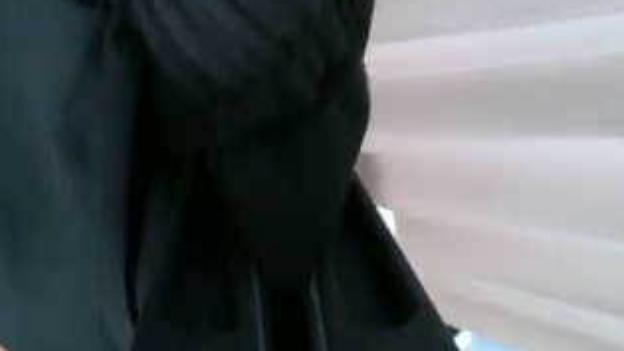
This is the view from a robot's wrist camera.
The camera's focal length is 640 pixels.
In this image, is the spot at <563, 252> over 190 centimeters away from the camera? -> no
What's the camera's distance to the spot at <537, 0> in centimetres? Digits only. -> 70.5
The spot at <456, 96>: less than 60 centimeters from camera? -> no
